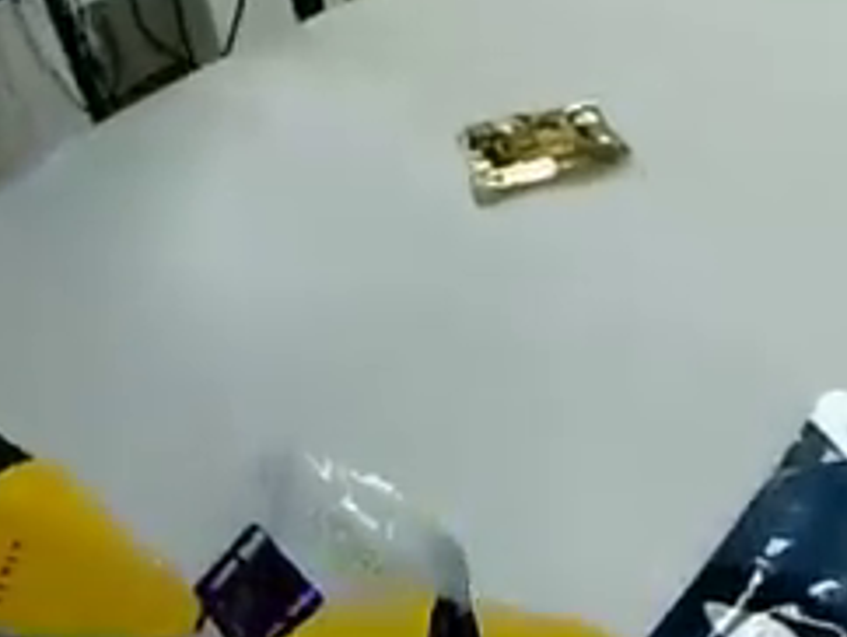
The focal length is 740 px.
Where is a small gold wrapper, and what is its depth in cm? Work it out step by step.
Pixel: (526, 152)
Opposite edges: (471, 165), (614, 132)
Apparent size = sqrt((614 - 471)^2 + (165 - 132)^2) = 147 px
Actual size ≈ 6.2 cm
Distance from the camera = focal length * actual size / apparent size = 740 * 6.2 / 147 = 31.2 cm
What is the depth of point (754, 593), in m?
0.136
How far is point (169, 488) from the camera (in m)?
0.194
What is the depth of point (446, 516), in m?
0.172
